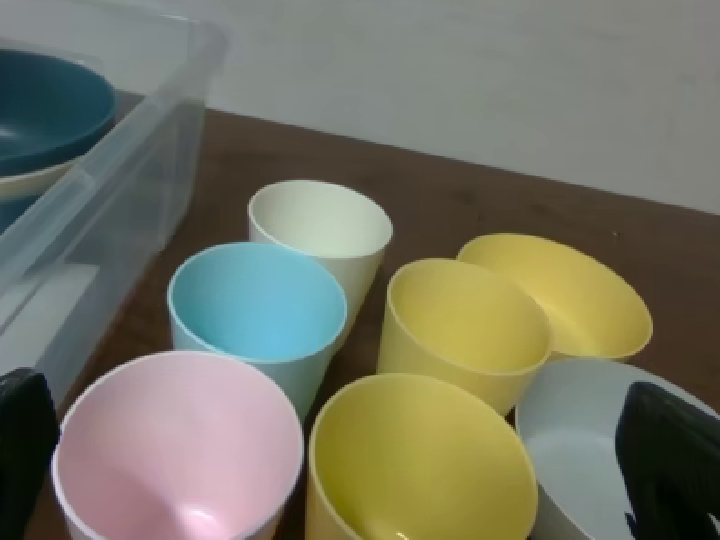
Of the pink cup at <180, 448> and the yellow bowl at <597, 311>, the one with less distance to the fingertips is the pink cup.
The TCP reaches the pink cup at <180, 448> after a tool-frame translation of 59mm to the left, 113mm down and 102mm forward.
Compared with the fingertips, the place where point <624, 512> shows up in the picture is lower.
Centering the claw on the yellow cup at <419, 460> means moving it 37mm to the right and 121mm down.
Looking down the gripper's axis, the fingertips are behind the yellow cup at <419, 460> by 104mm.
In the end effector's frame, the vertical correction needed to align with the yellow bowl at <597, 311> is 152mm down.
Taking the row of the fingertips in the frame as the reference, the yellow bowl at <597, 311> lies above it.
